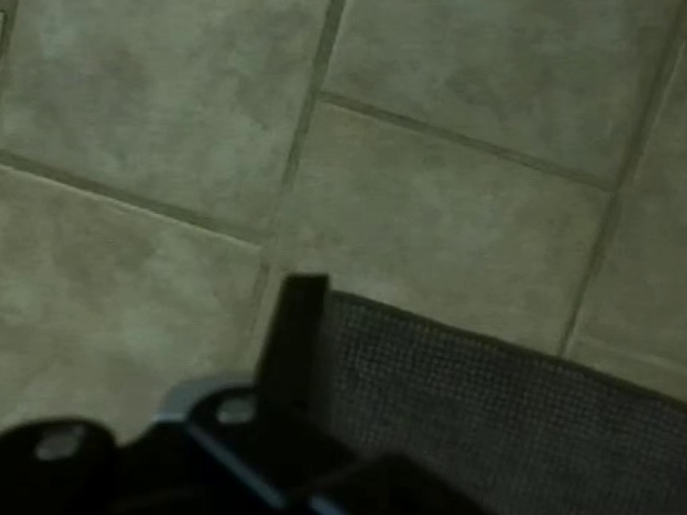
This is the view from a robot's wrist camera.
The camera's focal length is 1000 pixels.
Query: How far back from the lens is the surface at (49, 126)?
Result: 109.4 cm
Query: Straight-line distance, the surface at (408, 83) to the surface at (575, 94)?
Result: 16.6 cm
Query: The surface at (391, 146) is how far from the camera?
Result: 101.1 cm
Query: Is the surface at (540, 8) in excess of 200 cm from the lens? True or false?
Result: false
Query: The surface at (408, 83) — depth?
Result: 98.8 cm
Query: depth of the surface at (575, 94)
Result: 94.6 cm
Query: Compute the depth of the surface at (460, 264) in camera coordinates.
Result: 102.9 cm
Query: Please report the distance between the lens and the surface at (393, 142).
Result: 100.9 cm
